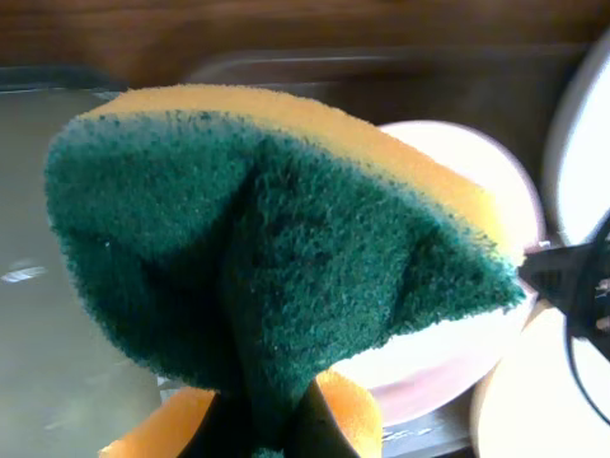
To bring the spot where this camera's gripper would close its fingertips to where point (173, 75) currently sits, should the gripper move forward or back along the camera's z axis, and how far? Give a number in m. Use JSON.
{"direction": "forward", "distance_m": 0.098}

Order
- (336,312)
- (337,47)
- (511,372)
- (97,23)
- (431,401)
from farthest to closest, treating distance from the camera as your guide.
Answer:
(511,372) > (431,401) > (337,47) > (97,23) > (336,312)

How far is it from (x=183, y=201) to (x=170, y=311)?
0.022 meters

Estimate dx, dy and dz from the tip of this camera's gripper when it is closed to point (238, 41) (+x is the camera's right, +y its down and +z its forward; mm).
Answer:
(-24, -125, 104)

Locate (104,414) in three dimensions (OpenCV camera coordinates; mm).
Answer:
(-114, 105, 225)

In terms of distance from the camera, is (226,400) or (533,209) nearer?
(226,400)

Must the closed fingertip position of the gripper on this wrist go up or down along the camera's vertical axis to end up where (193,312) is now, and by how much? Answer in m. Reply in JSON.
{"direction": "up", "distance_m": 0.019}

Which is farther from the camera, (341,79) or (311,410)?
(341,79)

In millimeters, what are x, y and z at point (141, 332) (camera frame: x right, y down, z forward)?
(-29, 18, 70)

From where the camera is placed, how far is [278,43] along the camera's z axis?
0.205 m

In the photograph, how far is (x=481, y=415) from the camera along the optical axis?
29.9 centimetres

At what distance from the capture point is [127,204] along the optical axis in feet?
0.194

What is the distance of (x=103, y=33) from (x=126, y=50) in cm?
1.2

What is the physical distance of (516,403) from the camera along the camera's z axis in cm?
31.5

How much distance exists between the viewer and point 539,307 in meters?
0.290

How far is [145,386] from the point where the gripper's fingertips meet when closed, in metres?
0.166

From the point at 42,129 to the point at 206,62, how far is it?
8.2 centimetres

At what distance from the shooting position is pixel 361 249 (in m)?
0.062

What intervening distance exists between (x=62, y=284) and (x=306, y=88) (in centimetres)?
15.9

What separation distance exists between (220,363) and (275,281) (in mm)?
23

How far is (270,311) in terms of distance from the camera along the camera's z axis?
6.5 centimetres

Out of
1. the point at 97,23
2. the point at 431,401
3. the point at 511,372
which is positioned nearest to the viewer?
the point at 97,23

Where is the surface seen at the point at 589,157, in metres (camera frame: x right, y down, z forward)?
(0.178, -0.045, 0.272)

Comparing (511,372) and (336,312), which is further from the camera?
(511,372)

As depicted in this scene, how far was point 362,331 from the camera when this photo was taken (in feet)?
0.228

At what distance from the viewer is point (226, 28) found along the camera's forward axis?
196mm
